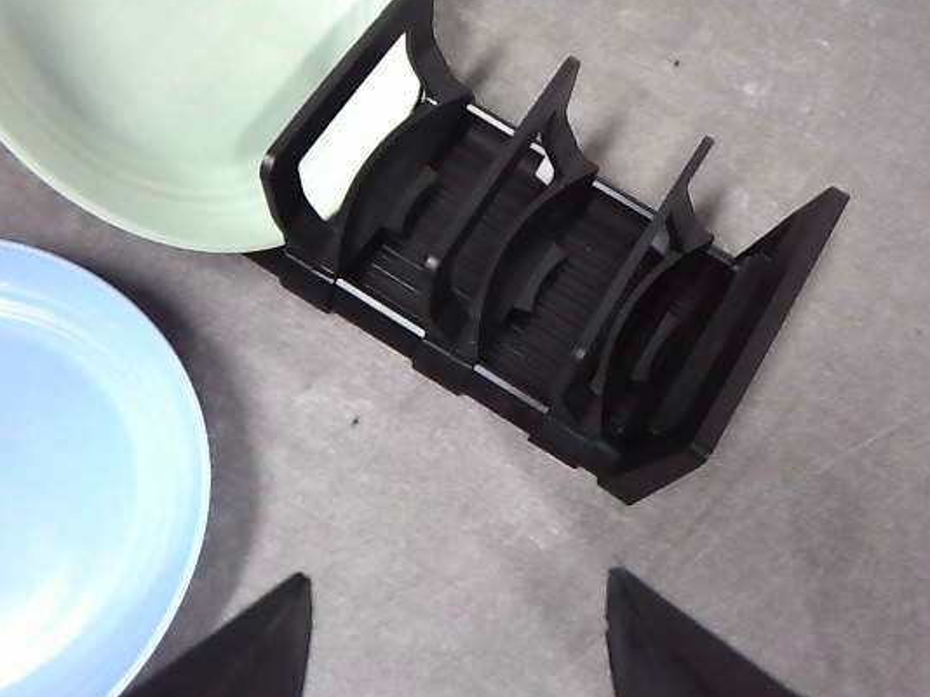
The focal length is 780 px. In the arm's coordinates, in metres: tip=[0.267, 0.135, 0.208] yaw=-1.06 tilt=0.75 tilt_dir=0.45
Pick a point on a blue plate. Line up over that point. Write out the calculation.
Blue plate: at (51, 473)
Where the gripper would land: (427, 668)
Offset right in the picture ≈ -0.143 m
Offset up in the picture ≈ 0.066 m
Picture right, in the arm's axes = (cos(yaw), sin(yaw)) = (cos(-1.06), sin(-1.06)) = (0.489, -0.872)
Picture up, in the arm's axes = (-sin(yaw), cos(yaw)) = (0.872, 0.489)
Move = offset right * picture right + offset up * picture up = -0.143 * (0.489, -0.872) + 0.066 * (0.872, 0.489) = (-0.012, 0.157) m
Target = tip + move = (0.267, 0.135) + (-0.012, 0.157) = (0.255, 0.292) m
Length of the move = sqrt((-0.012)^2 + 0.157^2) = 0.157 m
Lined up before the move (within 0.02 m)? 0.157 >= 0.02, so no
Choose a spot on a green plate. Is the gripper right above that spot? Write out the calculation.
Green plate: at (143, 101)
Where the gripper would land: (427, 668)
Offset right in the picture ≈ -0.110 m
Offset up in the picture ≈ 0.190 m
Picture right, in the arm's axes = (cos(yaw), sin(yaw)) = (cos(-1.06), sin(-1.06)) = (0.489, -0.872)
Picture up, in the arm's axes = (-sin(yaw), cos(yaw)) = (0.872, 0.489)
Move = offset right * picture right + offset up * picture up = -0.110 * (0.489, -0.872) + 0.190 * (0.872, 0.489) = (0.112, 0.189) m
Target = tip + move = (0.267, 0.135) + (0.112, 0.189) = (0.379, 0.324) m
Length of the move = sqrt(0.112^2 + 0.189^2) = 0.220 m
Lined up (within 0.02 m)? 0.220 >= 0.02, so no
